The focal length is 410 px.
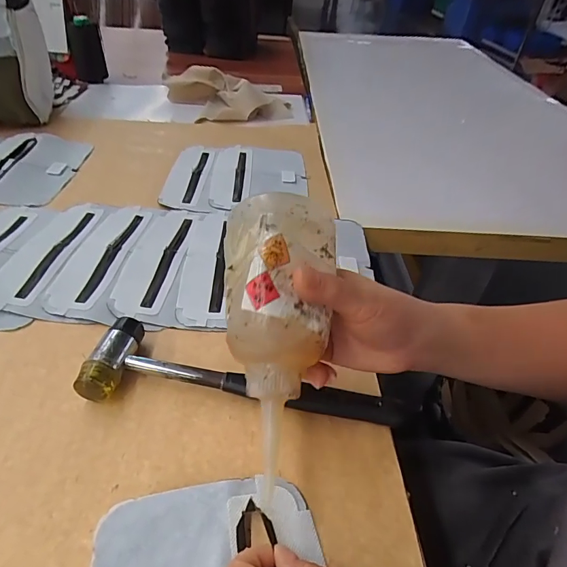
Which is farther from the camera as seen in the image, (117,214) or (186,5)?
(186,5)

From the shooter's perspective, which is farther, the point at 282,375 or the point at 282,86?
the point at 282,86

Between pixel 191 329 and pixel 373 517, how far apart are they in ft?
0.673

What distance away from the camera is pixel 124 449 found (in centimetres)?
27.3

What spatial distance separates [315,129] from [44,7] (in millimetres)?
564

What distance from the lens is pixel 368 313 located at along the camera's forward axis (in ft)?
0.797

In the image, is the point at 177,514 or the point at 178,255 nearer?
the point at 177,514

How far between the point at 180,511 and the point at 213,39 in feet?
3.750

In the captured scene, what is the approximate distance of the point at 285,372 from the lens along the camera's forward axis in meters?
0.221

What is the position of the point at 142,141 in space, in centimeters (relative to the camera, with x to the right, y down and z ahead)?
(-22.7, -22.6, 65.9)

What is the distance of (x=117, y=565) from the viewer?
0.708 ft

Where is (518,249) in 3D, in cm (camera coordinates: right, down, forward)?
(28.7, -3.9, 53.1)

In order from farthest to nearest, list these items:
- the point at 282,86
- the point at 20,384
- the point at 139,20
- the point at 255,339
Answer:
the point at 139,20, the point at 282,86, the point at 20,384, the point at 255,339

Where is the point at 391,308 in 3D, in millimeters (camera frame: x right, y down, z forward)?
(65, 16, 254)

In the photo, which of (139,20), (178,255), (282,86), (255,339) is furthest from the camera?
(139,20)

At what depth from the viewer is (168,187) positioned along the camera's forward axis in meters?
0.538

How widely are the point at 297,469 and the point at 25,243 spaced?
0.371 metres

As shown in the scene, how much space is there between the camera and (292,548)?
9.08 inches

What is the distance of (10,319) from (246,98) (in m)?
0.585

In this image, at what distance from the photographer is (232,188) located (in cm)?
54.8

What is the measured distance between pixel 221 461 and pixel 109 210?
1.142 feet

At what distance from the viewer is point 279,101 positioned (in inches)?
31.98

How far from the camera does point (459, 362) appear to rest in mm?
289
